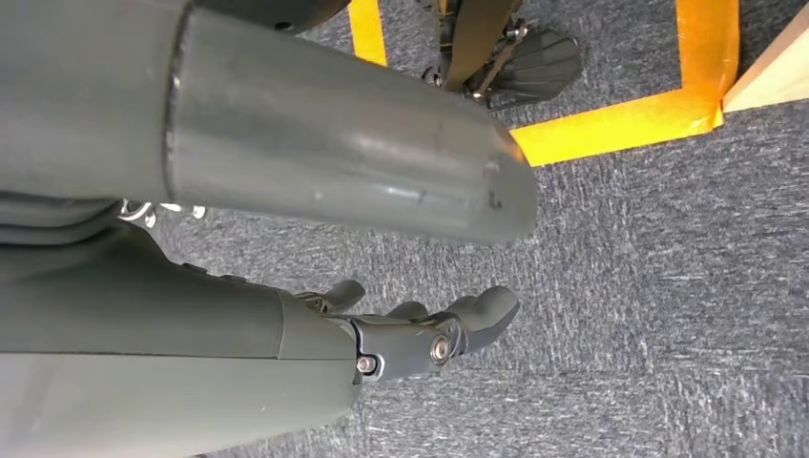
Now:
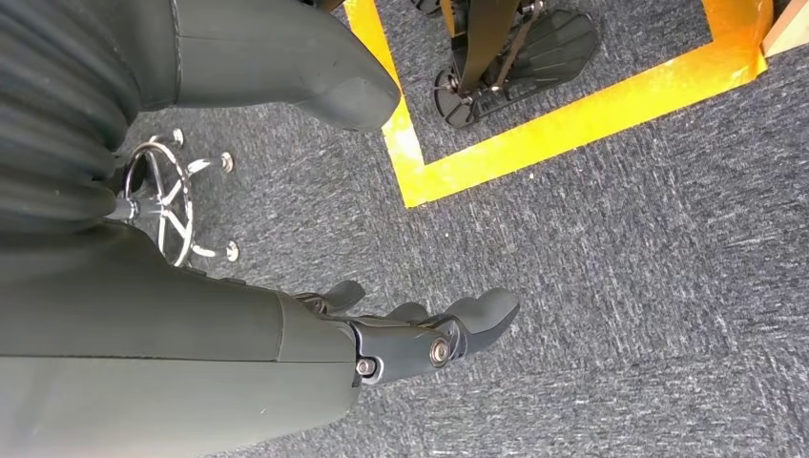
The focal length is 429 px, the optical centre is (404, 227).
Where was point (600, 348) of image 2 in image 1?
[535, 354]
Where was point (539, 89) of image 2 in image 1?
[519, 102]
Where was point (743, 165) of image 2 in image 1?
[687, 208]
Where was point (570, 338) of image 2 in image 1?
[510, 341]
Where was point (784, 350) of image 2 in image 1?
[691, 378]
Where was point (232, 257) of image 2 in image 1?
[198, 214]
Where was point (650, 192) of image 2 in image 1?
[603, 218]
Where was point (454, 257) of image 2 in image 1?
[415, 249]
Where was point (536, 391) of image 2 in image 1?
[472, 385]
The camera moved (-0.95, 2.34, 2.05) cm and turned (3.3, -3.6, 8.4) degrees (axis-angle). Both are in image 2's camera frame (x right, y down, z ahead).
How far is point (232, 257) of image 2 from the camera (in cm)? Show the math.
Same point in image 1: (198, 214)
Lens distortion: small
With the camera's turn undone = (198, 214) rotated by (-3.3, 3.6, -8.4) degrees = (232, 266)
Parallax in y = 266 - 257 = 9 px, too small to triangulate
Depth ≈ 94.6 cm
